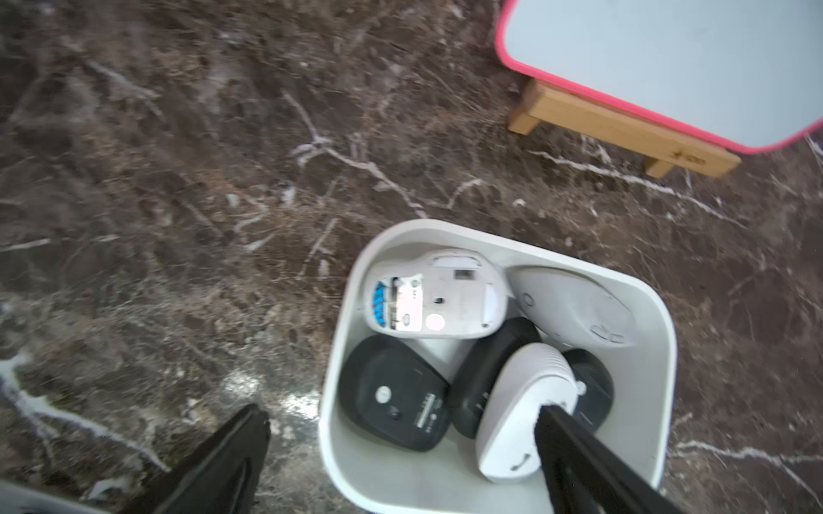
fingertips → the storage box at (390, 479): 0.125 m
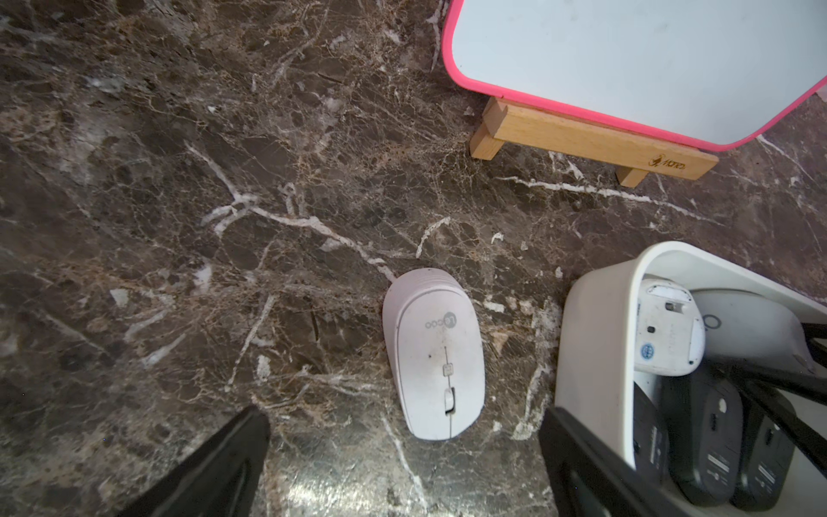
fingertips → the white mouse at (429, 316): 0.077 m
